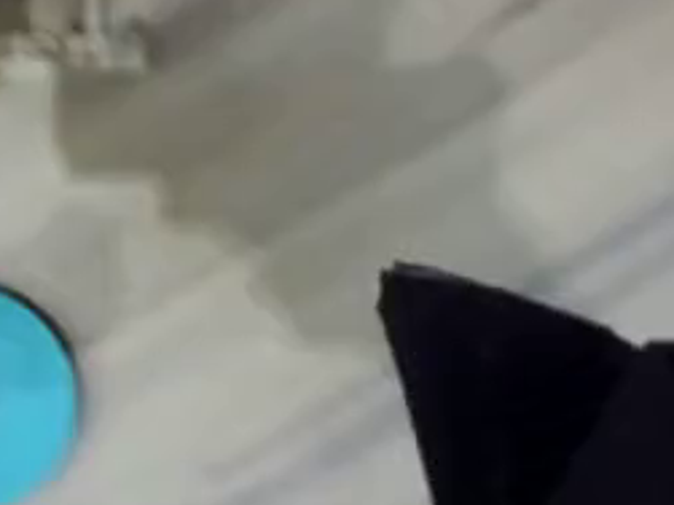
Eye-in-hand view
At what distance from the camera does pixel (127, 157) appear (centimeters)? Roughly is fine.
44 centimeters
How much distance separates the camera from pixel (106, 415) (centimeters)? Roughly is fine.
46 centimeters
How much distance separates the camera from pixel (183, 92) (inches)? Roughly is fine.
17 inches
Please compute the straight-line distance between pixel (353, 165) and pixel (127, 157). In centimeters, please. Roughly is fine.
10 centimeters
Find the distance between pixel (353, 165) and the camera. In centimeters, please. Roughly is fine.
46 centimeters
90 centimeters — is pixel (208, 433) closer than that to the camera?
yes
